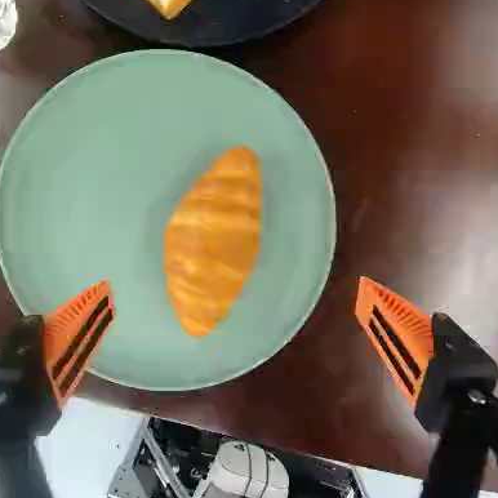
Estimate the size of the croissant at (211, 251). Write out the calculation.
Actual size ~ 12.4 cm
Edges: (208, 334), (215, 161)
Apparent size = sqrt((215 - 208)**2 + (334 - 161)**2) = 173 px
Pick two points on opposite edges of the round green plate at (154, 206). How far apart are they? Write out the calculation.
Actual size ~ 25.5 cm
Edges: (37, 104), (297, 330)
Apparent size = sqrt((297 - 37)**2 + (330 - 104)**2) = 344 px
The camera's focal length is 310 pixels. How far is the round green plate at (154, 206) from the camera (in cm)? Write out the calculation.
Depth = focal length * actual size / apparent size = 310 * 25.5 / 344 = 23.0 cm
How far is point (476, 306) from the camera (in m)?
0.25
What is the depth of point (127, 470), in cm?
55.1
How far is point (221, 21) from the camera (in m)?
0.22
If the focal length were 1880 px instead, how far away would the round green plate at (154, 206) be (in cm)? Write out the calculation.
Depth = focal length * actual size / apparent size = 1880 * 25.5 / 344 = 139.4 cm
